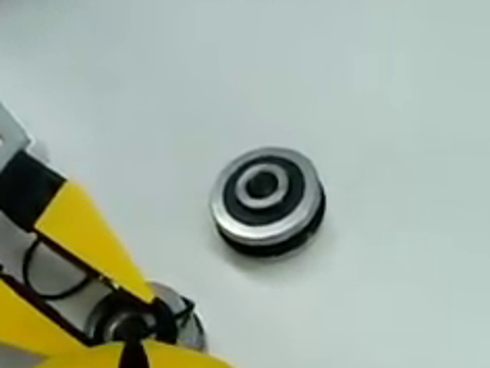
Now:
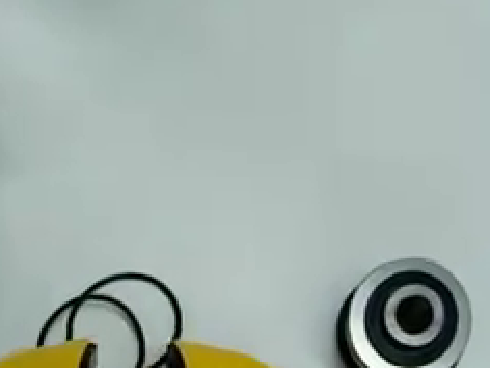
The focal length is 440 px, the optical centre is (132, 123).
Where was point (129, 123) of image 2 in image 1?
[59, 120]
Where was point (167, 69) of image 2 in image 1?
[85, 74]
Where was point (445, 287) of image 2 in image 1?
[289, 161]
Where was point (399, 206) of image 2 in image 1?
[266, 122]
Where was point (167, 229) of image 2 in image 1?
[89, 184]
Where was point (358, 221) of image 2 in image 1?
[232, 141]
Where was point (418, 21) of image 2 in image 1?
out of view
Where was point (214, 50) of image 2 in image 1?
[120, 51]
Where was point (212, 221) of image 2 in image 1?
[122, 169]
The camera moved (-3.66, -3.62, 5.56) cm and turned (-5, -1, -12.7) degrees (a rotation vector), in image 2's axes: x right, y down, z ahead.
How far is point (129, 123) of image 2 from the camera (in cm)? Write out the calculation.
Match in image 1: (59, 120)
Lens distortion: small
Without the rotation = (59, 120) rotated by (5, 1, 12.7) degrees = (73, 67)
Parallax in x = 73 - 129 = -56 px
Pixels from centre = 73 - 132 = -59 px
Depth = (focal length × move right - pixels from centre × move ahead) / parallax = (440 × (-3.66) - (-59) × 5.56) / (-56) = (-1610.4 - (-328.04)) / (-56) = -1282.36 / (-56) = 22.9 cm
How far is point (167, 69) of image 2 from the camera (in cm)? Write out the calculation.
Match in image 1: (85, 74)
Lens distortion: small
Without the rotation = (85, 74) rotated by (5, 1, 12.7) degrees = (108, 27)
Parallax in x = 108 - 167 = -59 px
Pixels from centre = 108 - 132 = -24 px
Depth = (focal length × move right - pixels from centre × move ahead) / parallax = (440 × (-3.66) - (-24) × 5.56) / (-59) = (-1610.4 - (-133.44)) / (-59) = -1476.96 / (-59) = 25.0 cm
